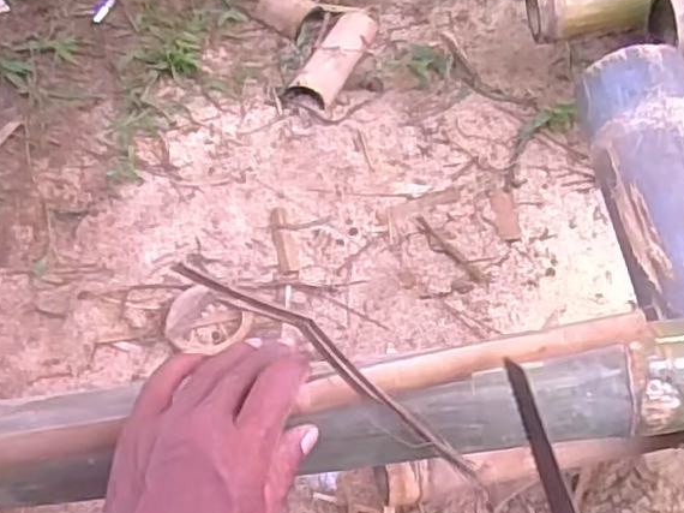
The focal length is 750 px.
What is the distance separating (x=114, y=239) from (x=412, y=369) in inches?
19.39

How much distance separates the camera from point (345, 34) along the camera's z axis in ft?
3.34

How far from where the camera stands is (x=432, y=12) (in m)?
1.07

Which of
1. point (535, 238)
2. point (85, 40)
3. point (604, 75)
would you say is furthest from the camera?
point (85, 40)

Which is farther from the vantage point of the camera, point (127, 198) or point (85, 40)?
point (85, 40)

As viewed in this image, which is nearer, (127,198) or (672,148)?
(672,148)

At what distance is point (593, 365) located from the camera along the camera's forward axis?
1.509 ft

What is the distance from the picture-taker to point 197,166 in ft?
2.92

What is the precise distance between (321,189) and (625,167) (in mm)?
370

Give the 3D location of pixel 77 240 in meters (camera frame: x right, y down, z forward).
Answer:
(-0.289, -0.017, 0.817)

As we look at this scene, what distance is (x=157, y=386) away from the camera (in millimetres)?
419

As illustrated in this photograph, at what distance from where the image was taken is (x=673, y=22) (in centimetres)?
73.1

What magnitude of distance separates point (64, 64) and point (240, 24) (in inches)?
9.63

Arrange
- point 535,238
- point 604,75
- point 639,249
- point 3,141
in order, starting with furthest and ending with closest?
point 3,141 > point 535,238 > point 604,75 > point 639,249

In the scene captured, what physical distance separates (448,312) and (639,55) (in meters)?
0.29

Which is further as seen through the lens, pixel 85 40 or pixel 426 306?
pixel 85 40

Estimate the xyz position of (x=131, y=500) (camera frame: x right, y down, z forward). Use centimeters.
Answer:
(-10.3, 11.9, 36.8)

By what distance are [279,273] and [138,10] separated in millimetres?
528

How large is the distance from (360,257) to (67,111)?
1.446ft

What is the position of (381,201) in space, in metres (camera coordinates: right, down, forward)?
(0.044, -0.062, 0.843)

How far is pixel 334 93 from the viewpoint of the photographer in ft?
3.11

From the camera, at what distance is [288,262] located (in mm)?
793

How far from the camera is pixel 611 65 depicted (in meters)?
0.63
